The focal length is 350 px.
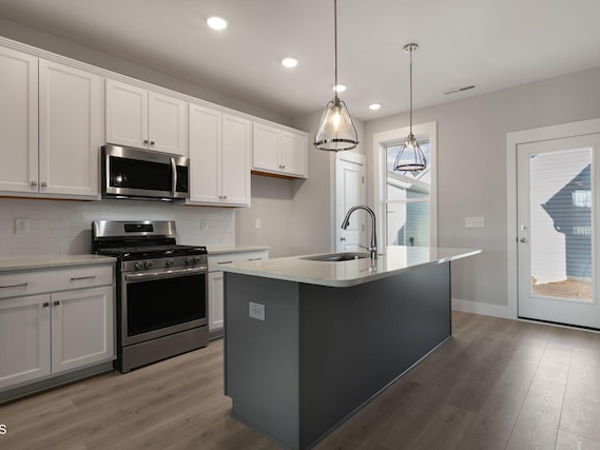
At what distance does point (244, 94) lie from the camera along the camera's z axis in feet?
13.8

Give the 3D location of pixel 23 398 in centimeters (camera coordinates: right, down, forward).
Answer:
(-181, 114, 236)

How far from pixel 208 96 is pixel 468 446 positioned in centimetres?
393

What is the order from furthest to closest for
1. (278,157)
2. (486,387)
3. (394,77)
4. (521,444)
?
(278,157), (394,77), (486,387), (521,444)

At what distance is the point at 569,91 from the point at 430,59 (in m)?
1.63

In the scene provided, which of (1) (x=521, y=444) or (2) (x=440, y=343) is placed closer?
(1) (x=521, y=444)

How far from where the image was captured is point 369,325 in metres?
2.23

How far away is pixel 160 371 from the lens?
274 cm

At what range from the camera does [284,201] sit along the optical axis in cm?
496

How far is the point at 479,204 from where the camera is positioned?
13.9ft

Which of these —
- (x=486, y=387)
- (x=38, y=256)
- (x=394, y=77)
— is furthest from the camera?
(x=394, y=77)

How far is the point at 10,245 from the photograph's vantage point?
2.70 m

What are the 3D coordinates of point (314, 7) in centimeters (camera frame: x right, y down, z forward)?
(11, -156, 253)

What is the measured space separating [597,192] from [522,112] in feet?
3.77

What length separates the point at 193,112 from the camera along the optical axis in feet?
11.5

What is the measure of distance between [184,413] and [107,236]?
1.73m

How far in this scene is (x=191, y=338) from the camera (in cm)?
315

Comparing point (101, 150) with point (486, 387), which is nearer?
point (486, 387)

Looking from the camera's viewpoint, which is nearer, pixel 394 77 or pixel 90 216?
pixel 90 216

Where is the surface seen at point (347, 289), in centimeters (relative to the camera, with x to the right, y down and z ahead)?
(28, 37, 203)

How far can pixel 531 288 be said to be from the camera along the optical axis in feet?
12.8

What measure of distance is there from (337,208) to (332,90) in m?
1.48

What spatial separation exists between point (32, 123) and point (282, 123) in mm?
3014
